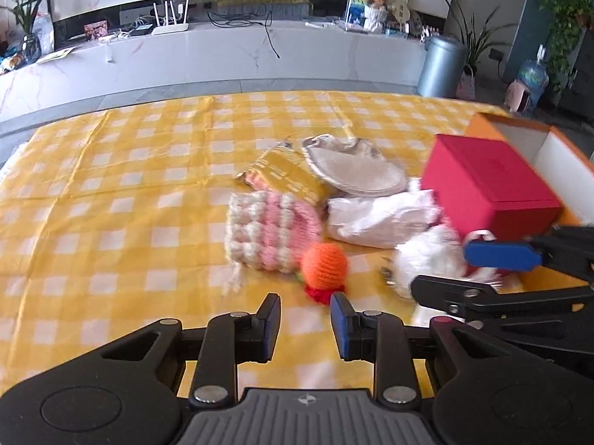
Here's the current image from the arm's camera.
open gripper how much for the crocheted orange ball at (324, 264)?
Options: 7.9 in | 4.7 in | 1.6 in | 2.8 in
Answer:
1.6 in
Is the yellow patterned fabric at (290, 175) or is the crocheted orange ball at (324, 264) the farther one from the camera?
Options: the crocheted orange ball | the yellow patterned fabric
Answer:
the yellow patterned fabric
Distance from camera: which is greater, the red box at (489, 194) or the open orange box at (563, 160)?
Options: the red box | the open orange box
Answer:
the open orange box
